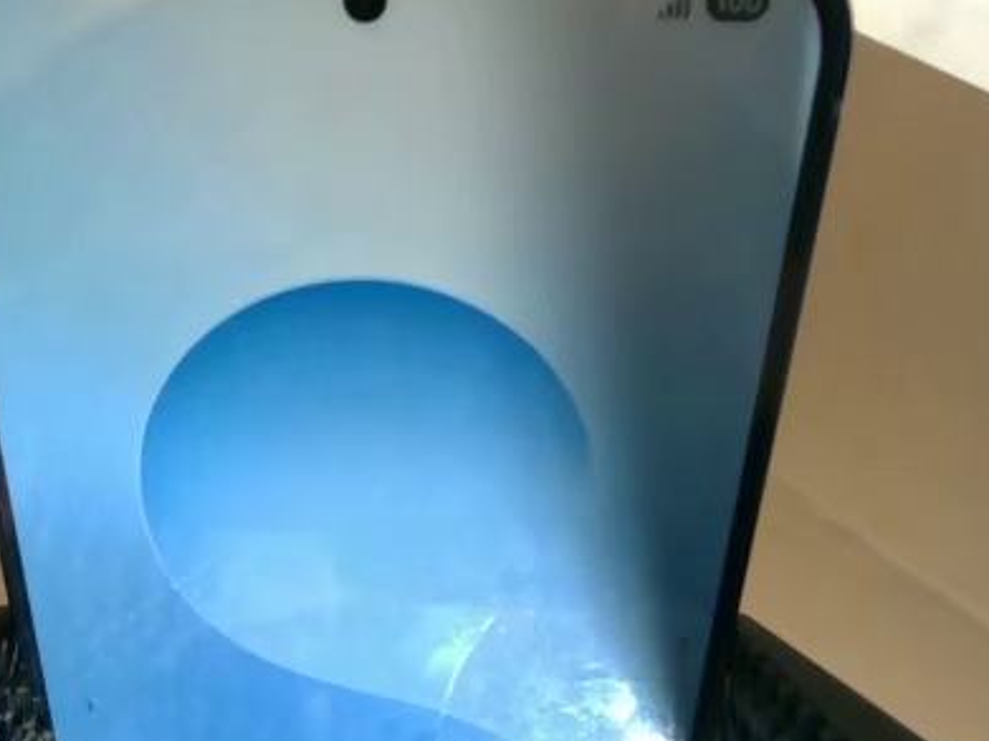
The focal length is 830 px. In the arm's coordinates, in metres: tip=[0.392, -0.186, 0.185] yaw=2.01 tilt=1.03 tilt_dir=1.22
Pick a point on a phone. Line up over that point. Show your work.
Phone: at (375, 178)
Going straight down, the gripper lands at: (369, 656)
Gap right in the image: about 0.025 m
Gap up in the image: about 0.044 m
Image right, in the arm's axes = (cos(yaw), sin(yaw)) = (cos(2.01), sin(2.01)) = (-0.425, 0.905)
Image up, in the arm's axes = (-sin(yaw), cos(yaw)) = (-0.905, -0.425)
Move = gap right * image right + gap up * image up = 0.025 * (-0.425, 0.905) + 0.044 * (-0.905, -0.425) = (-0.050, 0.004) m
Goal = tip + move = (0.392, -0.186) + (-0.050, 0.004) = (0.342, -0.182) m
Distance to move = sqrt((-0.050)^2 + 0.004^2) = 0.050 m
Lined up before the move (within 0.02 m)? 0.050 >= 0.02, so no
